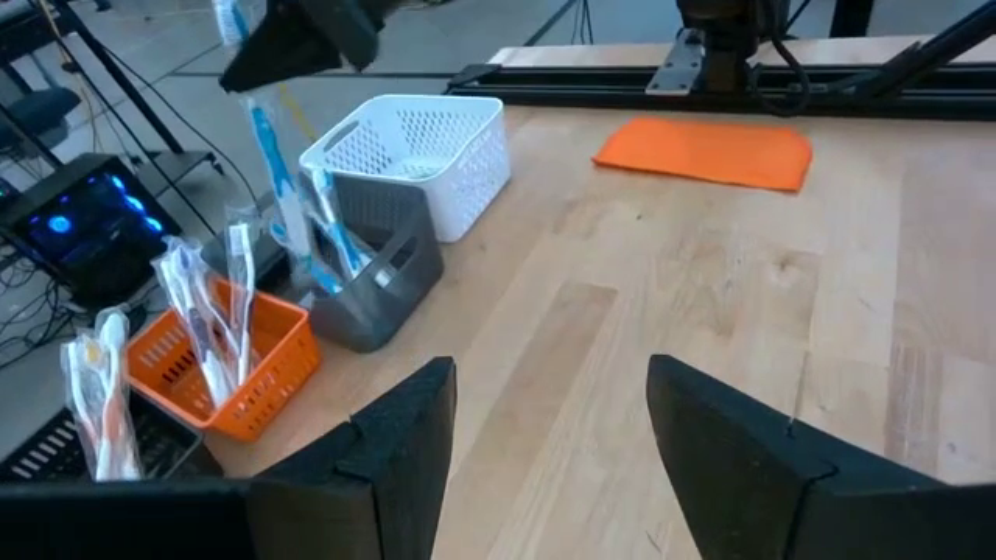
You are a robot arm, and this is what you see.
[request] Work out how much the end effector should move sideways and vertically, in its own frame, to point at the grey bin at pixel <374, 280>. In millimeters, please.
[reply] left by 113 / down by 78
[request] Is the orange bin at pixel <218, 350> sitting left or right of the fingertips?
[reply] left
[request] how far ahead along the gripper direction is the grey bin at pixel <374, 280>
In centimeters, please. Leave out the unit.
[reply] 28.0
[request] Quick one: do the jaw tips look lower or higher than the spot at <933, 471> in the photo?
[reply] higher
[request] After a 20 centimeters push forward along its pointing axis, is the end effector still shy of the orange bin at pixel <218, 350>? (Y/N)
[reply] Y
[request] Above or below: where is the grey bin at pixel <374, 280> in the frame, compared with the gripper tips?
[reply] above
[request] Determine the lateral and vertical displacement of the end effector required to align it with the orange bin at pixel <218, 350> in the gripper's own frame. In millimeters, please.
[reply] left by 246 / down by 137
